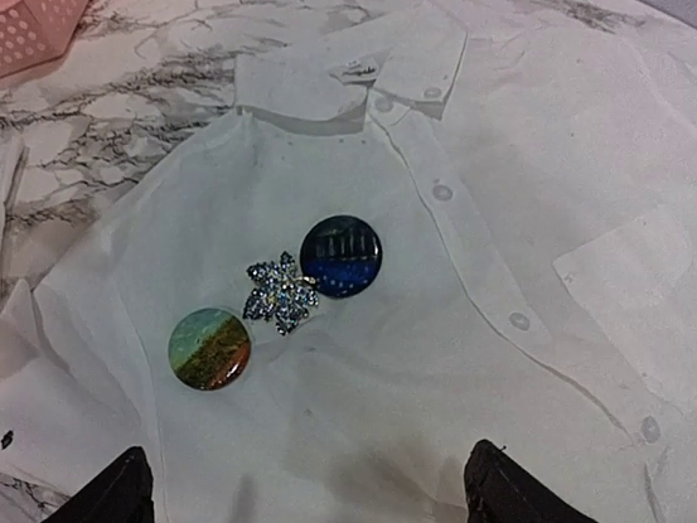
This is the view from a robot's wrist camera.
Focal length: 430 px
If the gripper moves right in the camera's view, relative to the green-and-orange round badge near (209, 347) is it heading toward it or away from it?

away from it

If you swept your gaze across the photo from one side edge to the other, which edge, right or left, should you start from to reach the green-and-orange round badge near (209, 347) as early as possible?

left

